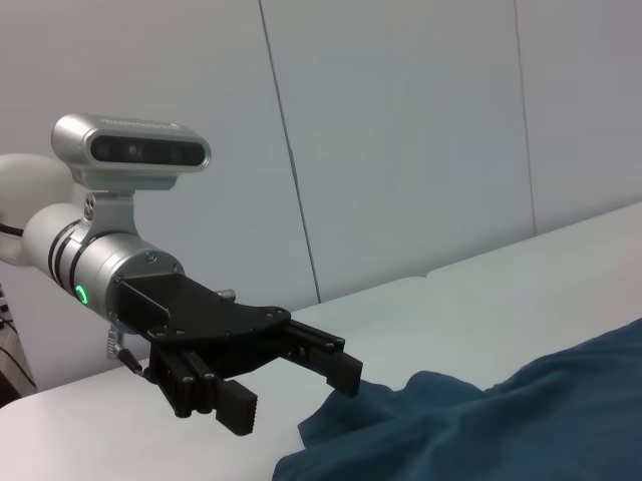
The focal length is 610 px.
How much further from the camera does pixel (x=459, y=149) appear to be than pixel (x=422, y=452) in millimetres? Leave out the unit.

459

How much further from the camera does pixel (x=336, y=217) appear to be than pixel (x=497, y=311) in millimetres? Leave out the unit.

146

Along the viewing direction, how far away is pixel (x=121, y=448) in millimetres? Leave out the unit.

602

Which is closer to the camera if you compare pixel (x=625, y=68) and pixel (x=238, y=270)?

pixel (x=238, y=270)

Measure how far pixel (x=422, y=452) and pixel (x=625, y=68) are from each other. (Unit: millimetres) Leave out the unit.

800

